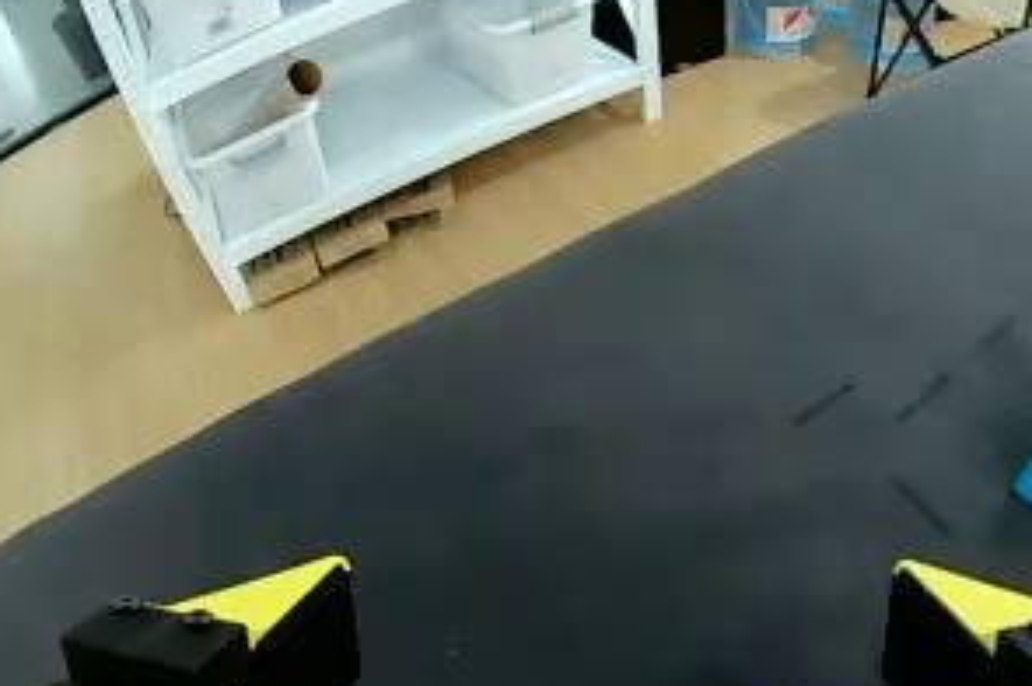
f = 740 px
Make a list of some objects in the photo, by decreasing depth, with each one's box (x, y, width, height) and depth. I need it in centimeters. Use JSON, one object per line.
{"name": "white metal shelf", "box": [224, 42, 420, 220], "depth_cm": 164.8}
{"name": "white plastic bin", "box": [175, 91, 154, 151], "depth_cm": 137.2}

